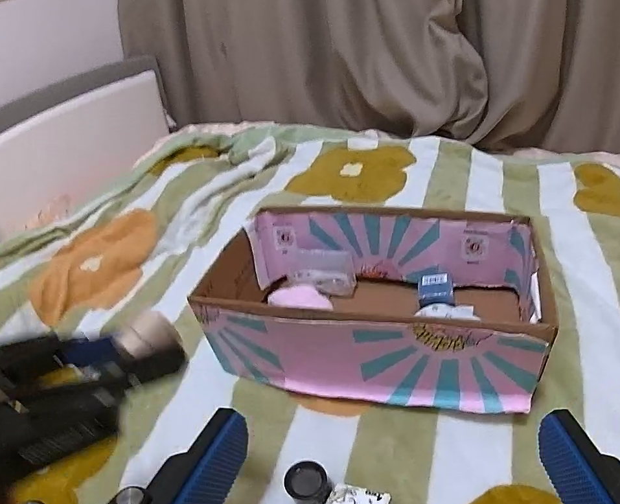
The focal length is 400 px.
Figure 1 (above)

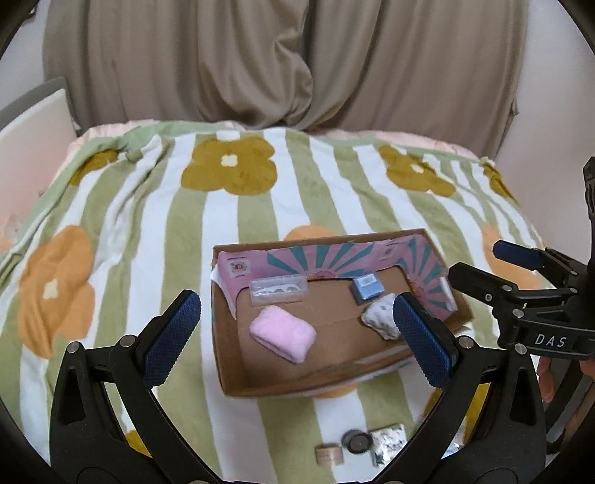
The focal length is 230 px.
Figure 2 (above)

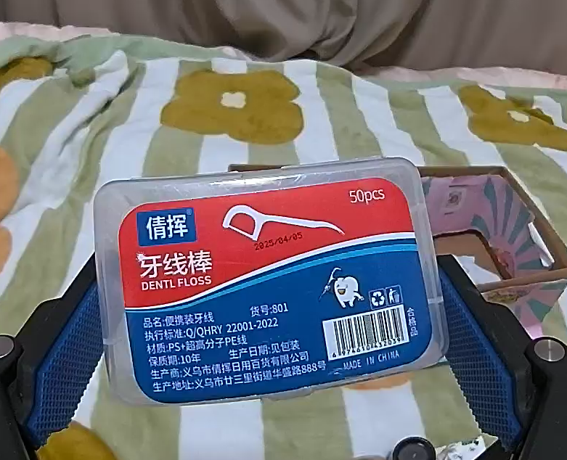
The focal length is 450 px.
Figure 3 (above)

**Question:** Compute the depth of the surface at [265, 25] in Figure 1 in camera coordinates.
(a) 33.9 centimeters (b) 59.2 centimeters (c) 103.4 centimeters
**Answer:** c

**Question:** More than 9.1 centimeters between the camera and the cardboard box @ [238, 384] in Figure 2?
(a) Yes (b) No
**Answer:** a

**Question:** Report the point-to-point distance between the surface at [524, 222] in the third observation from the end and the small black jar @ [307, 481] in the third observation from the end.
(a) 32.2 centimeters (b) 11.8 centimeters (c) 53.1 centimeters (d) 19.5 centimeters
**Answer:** a

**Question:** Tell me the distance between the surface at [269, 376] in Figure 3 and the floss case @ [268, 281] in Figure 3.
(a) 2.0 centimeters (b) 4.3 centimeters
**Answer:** a

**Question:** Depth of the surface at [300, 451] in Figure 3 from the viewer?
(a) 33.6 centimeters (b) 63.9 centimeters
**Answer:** a

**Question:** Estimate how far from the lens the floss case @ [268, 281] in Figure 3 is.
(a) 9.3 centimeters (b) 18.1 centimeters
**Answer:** a

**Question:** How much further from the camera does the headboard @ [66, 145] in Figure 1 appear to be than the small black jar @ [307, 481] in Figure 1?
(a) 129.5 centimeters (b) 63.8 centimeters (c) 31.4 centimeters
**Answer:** b

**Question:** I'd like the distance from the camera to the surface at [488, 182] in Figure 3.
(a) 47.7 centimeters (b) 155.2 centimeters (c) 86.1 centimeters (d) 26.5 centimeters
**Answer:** a

